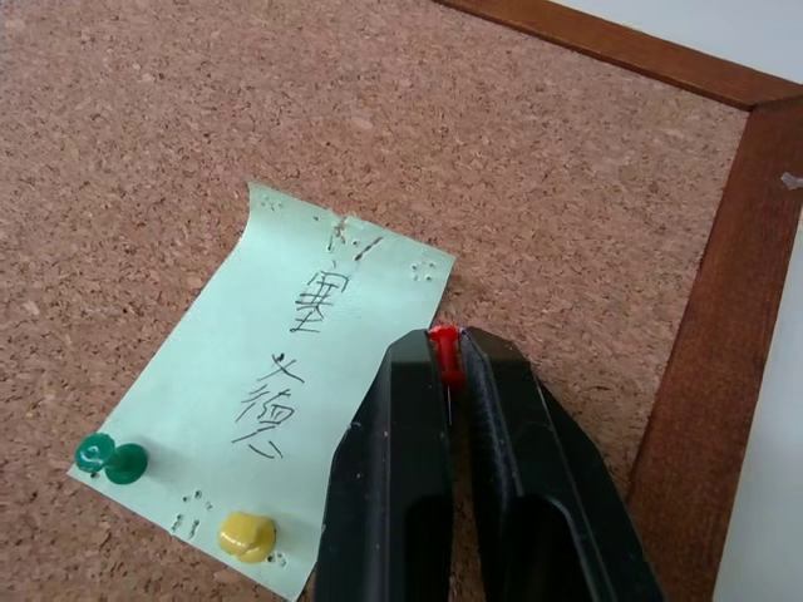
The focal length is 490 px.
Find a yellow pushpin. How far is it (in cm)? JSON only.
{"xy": [247, 536], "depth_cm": 8.6}
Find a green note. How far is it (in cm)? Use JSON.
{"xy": [281, 414], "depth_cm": 9.9}
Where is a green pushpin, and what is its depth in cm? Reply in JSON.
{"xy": [111, 460], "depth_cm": 8.6}
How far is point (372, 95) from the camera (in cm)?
14.4
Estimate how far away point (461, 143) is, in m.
0.14
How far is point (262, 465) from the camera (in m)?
0.10
